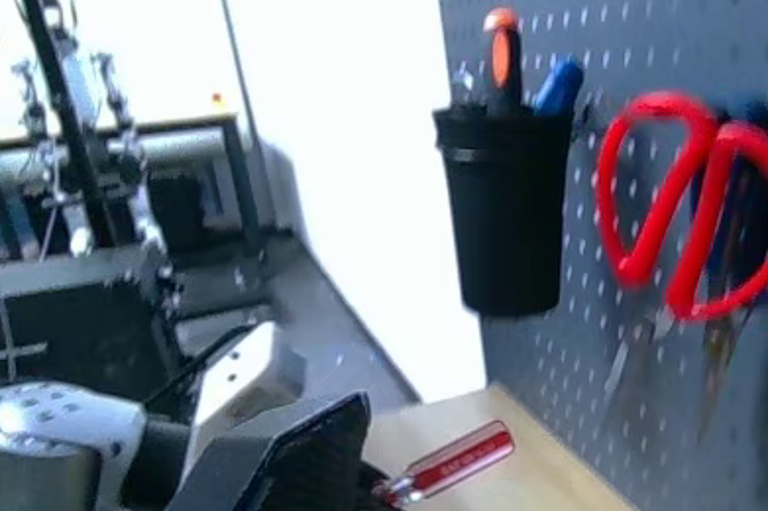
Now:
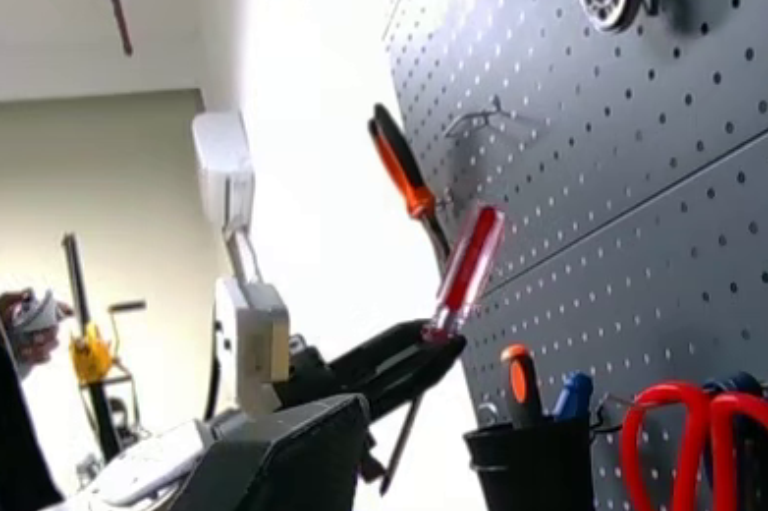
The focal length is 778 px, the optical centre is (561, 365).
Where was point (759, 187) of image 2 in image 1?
out of view
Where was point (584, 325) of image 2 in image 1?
out of view
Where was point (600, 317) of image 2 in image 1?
out of view
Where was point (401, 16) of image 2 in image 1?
out of view
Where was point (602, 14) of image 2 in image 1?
out of view
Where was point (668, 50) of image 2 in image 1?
out of view
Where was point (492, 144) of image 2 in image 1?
out of view
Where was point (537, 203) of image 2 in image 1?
out of view
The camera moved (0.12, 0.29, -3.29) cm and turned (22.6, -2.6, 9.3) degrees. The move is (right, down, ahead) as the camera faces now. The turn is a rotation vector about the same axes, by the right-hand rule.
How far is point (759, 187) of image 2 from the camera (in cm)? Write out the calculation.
In image 1: out of view, so can't triangulate
Depth ≈ 36.0 cm
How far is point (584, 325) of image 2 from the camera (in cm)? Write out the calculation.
In image 1: out of view, so can't triangulate
Depth ≈ 55.0 cm
